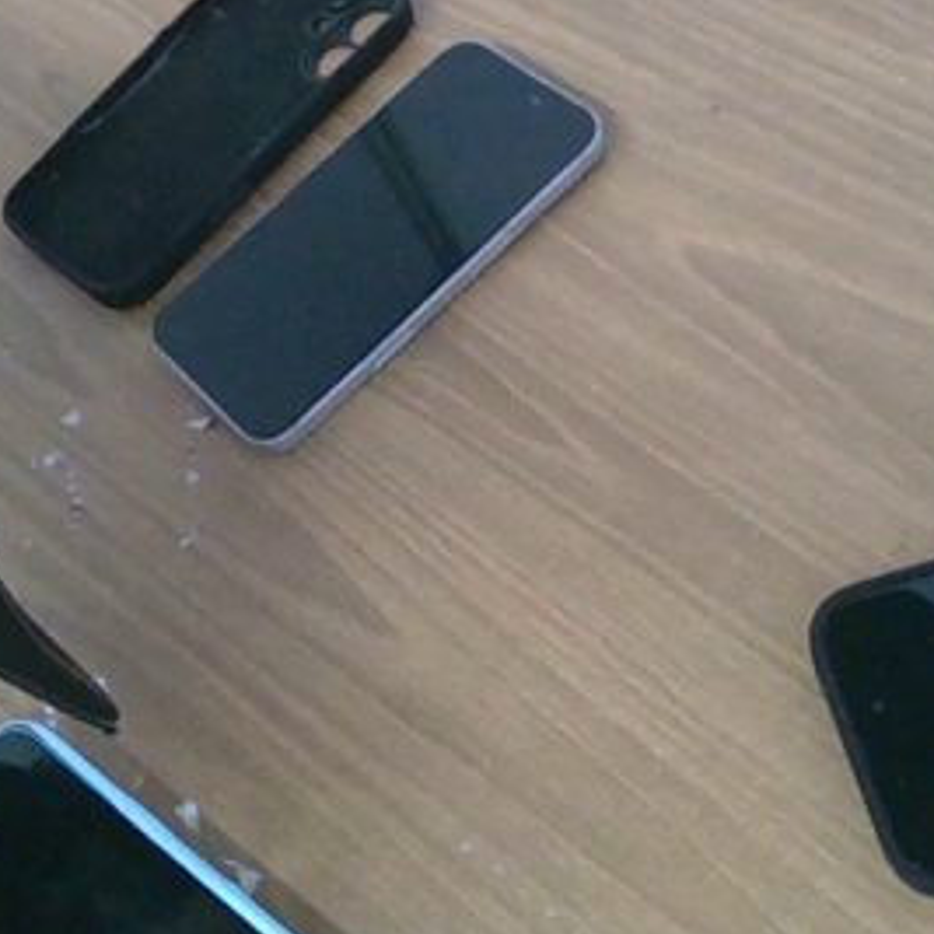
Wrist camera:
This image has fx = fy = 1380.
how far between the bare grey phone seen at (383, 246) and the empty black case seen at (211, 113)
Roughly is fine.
96 mm
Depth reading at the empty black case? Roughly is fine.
475 mm
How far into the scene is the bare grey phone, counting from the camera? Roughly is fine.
424 mm
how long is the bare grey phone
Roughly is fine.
148 mm
